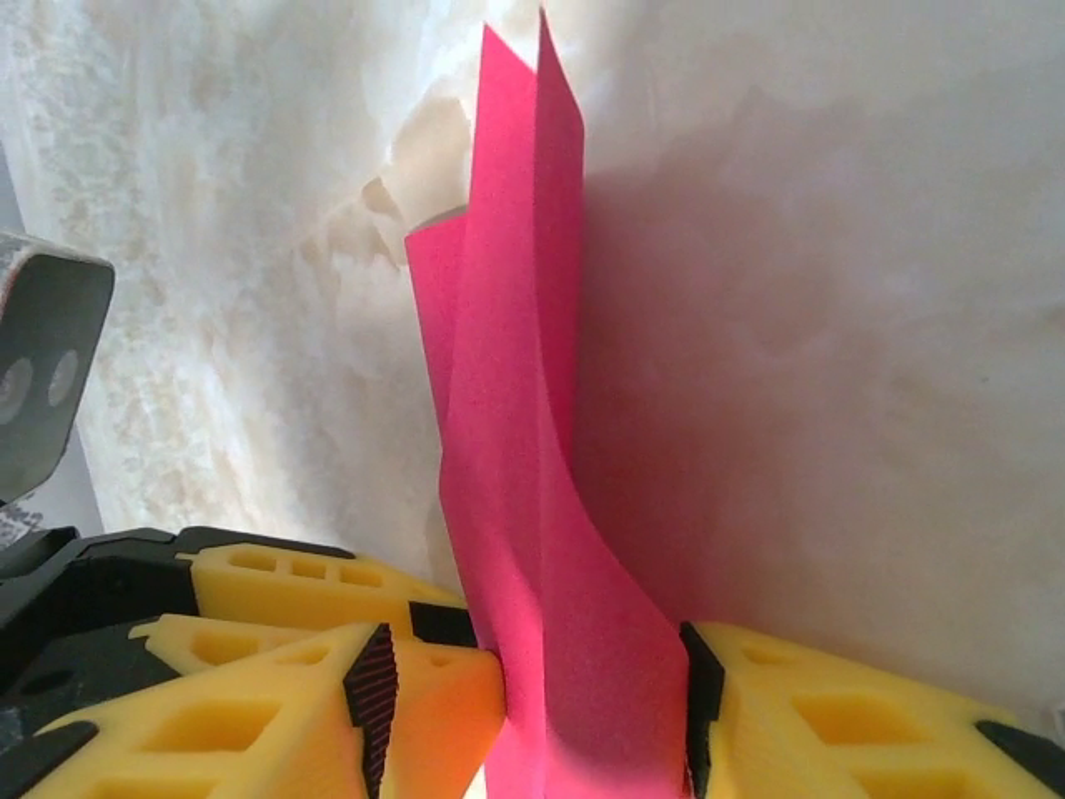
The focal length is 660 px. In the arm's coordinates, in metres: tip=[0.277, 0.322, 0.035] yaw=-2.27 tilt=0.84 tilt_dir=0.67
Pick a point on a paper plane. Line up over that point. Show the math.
Paper plane: at (518, 418)
Going straight down, the gripper lands at: (644, 589)
Error right in the image ≈ -0.019 m
Error up in the image ≈ 0.027 m
Image right, in the arm's axes = (cos(yaw), sin(yaw)) = (cos(-2.27), sin(-2.27)) = (-0.644, -0.765)
Image up, in the arm's axes = (-sin(yaw), cos(yaw)) = (0.765, -0.644)
Move = error right × image right + error up × image up = -0.019 × (-0.644, -0.765) + 0.027 × (0.765, -0.644) = (0.033, -0.003) m
Goal = tip + move = (0.277, 0.322) + (0.033, -0.003) = (0.310, 0.319) m
Distance to move = √(0.033² + (-0.003)²) = 0.033 m
Already lined up (within 0.02 m)? 0.033 ≥ 0.02, so no
